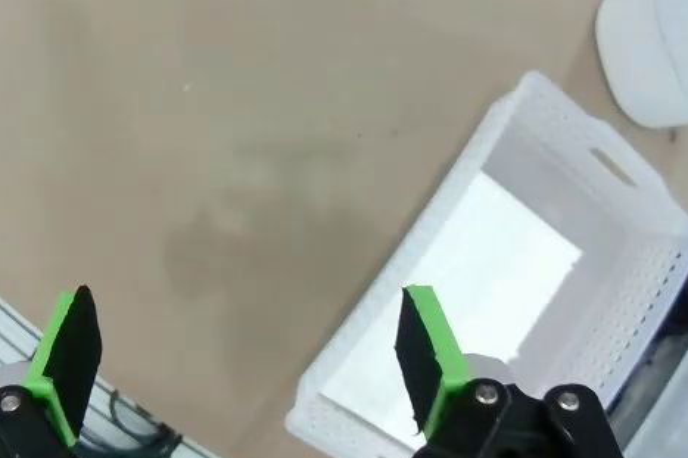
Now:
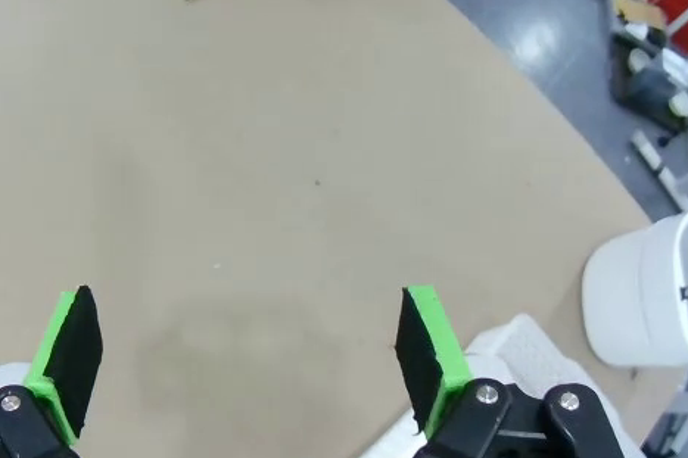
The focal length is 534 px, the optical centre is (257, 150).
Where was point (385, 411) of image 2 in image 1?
[404, 208]
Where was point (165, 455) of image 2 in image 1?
[181, 305]
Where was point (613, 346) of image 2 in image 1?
[644, 105]
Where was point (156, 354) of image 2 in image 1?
[145, 197]
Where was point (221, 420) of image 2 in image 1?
[229, 252]
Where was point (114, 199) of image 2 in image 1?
[64, 48]
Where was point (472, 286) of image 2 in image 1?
[473, 54]
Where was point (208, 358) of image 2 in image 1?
[200, 188]
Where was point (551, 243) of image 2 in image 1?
out of view
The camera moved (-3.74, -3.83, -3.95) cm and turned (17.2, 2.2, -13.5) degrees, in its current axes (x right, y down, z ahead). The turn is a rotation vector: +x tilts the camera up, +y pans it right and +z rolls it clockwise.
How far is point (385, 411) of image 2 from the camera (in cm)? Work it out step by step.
Match in image 1: (404, 208)
Lens distortion: too large to triangulate
Estimated depth ≈ 40.3 cm
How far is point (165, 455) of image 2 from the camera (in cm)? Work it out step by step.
Match in image 1: (181, 305)
Lens distortion: too large to triangulate
Estimated depth ≈ 38.1 cm
